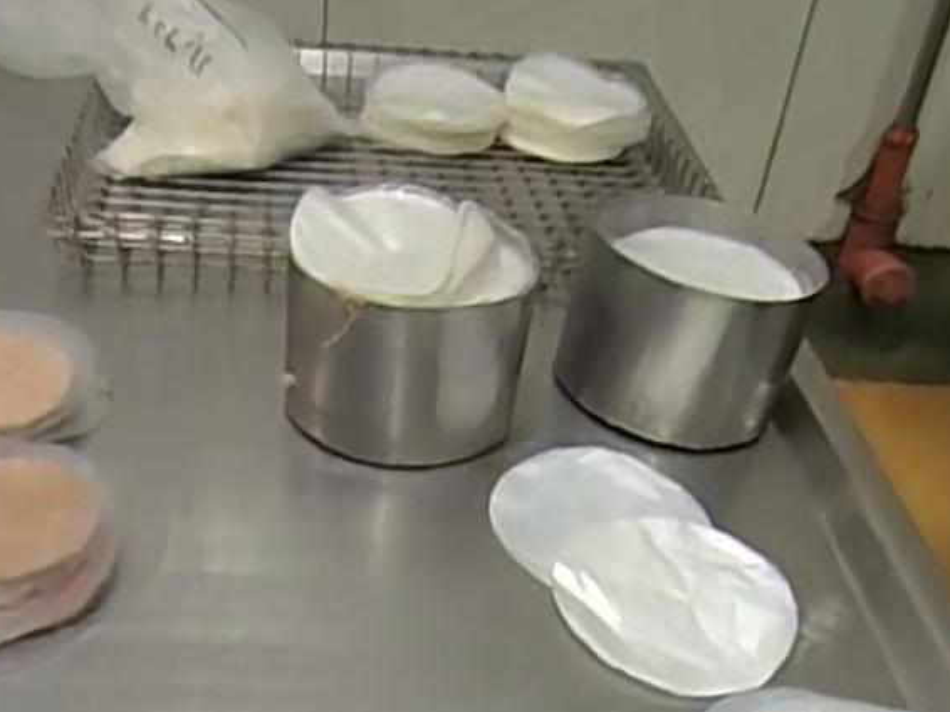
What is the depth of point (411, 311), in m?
0.640
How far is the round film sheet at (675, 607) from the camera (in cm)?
61.0
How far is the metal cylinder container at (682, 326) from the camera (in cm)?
76.5
